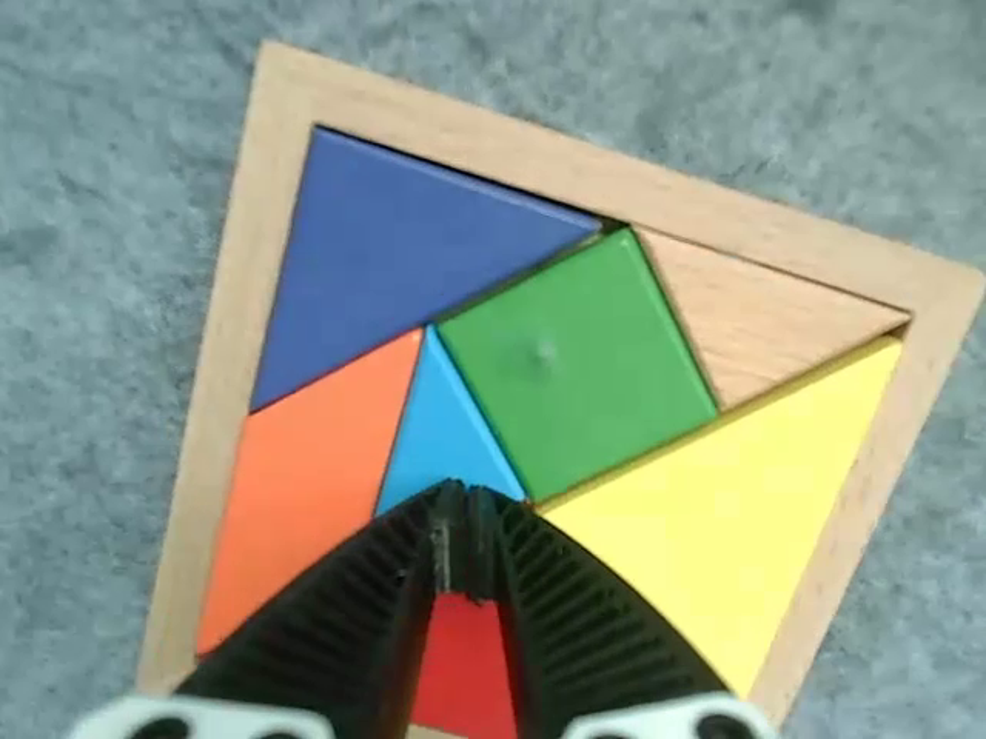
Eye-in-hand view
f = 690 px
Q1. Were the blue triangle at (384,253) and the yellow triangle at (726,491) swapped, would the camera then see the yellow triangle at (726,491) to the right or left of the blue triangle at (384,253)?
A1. left

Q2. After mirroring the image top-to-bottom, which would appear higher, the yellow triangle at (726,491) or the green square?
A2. the yellow triangle

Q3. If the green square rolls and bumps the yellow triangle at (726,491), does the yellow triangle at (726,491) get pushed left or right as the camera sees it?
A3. right

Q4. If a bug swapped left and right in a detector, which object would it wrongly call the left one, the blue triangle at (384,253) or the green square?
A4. the green square

